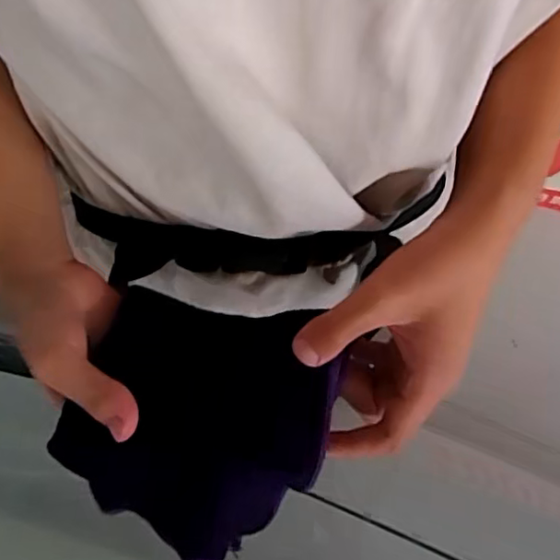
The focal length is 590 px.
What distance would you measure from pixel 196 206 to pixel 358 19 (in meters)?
0.130

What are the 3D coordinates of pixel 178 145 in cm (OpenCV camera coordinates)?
(-5.0, -6.6, 28.9)

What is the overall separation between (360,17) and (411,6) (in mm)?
20

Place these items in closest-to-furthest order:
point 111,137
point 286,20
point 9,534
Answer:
point 286,20 < point 111,137 < point 9,534

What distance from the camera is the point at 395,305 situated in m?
0.316

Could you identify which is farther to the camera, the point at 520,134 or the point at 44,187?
the point at 44,187

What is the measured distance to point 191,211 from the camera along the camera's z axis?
0.322 metres

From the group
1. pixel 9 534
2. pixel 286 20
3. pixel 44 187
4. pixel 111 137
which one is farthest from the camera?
pixel 9 534

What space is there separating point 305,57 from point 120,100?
0.092 metres

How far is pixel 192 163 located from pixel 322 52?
0.280ft

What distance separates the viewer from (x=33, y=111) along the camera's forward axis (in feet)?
1.176

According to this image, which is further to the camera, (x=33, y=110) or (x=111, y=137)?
(x=33, y=110)

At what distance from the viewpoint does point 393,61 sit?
252 millimetres

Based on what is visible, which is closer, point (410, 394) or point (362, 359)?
point (410, 394)

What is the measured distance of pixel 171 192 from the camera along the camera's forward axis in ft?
1.031

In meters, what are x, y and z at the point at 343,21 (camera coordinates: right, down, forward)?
(0.025, -0.103, 0.235)

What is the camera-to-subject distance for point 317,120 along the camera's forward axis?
0.926 feet

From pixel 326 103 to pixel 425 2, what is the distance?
0.061m

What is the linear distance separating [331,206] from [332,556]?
529mm

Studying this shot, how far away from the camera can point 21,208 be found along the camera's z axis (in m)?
0.354

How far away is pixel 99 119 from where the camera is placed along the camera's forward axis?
0.959 ft

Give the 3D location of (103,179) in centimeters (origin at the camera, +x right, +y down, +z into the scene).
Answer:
(-11.0, -6.3, 36.3)

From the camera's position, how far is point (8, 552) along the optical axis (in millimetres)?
1330
